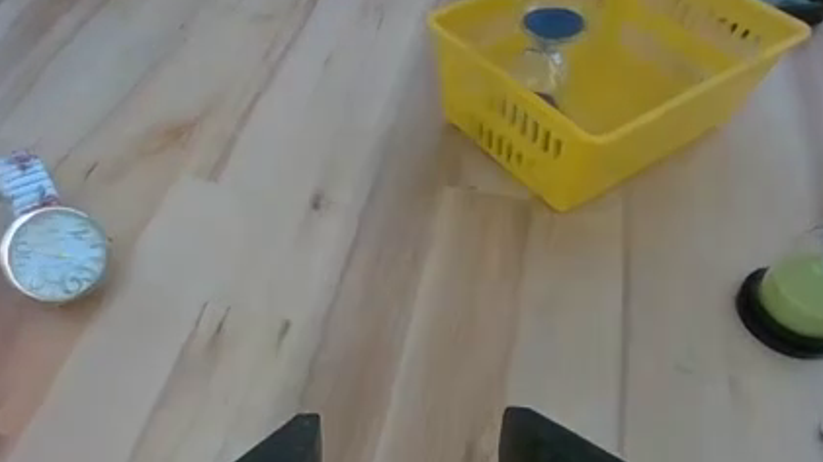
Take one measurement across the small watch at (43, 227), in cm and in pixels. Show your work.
Real size ≈ 3.4 cm
Edge pixels: (7, 232), (94, 221)
Size in the image = √((94 - 7)² + (232 - 221)²) = 88 px
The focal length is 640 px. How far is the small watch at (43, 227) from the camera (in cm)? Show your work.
Depth = focal length · real size / size in the image = 640 · 3.4 / 88 = 24.7 cm
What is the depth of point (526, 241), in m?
0.30
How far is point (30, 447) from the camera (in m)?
0.24
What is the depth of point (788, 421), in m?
0.25
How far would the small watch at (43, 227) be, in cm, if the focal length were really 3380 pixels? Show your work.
Depth = focal length · real size / size in the image = 3380 · 3.4 / 88 = 130.6 cm
